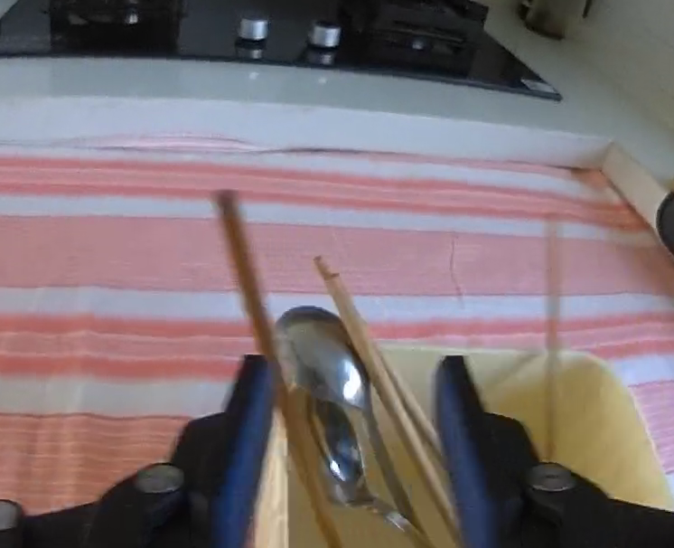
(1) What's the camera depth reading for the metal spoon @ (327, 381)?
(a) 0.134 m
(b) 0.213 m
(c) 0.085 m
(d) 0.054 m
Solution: (b)
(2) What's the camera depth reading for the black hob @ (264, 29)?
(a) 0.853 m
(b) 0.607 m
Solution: (b)
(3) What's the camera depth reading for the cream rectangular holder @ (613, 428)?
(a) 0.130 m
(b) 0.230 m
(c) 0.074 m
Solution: (b)
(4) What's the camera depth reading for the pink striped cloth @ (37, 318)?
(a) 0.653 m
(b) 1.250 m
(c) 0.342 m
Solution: (c)
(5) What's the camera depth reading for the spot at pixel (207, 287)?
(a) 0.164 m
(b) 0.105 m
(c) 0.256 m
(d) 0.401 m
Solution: (d)
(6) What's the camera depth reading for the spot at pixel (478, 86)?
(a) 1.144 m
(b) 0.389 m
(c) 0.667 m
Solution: (c)
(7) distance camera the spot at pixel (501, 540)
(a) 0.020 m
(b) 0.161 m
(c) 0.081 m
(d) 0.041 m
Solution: (c)
